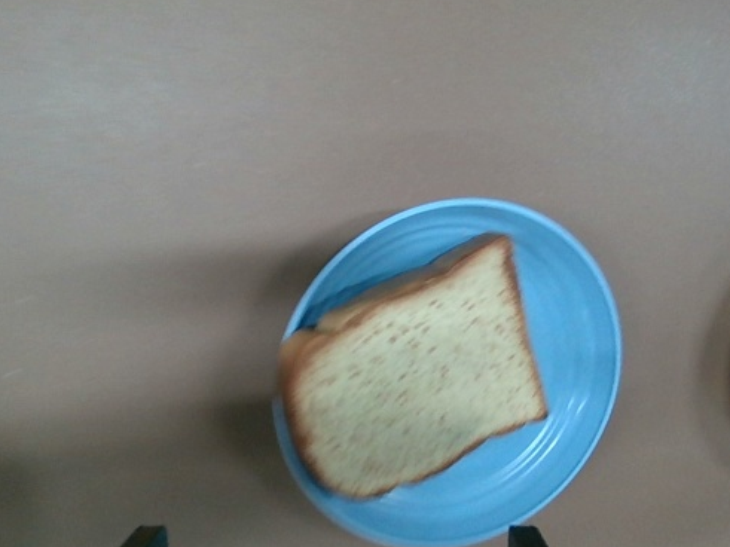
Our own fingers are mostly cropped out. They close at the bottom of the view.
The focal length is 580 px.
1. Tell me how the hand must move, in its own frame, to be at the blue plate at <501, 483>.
8.6 centimeters to the right; 5.3 centimeters down; 18.0 centimeters forward
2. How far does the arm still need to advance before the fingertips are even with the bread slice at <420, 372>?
13.3 centimeters
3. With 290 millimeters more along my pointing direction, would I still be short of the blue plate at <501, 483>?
no
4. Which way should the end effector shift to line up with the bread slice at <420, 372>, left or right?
right
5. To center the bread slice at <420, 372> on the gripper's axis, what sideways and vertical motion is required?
3.2 centimeters to the right; 2.4 centimeters up
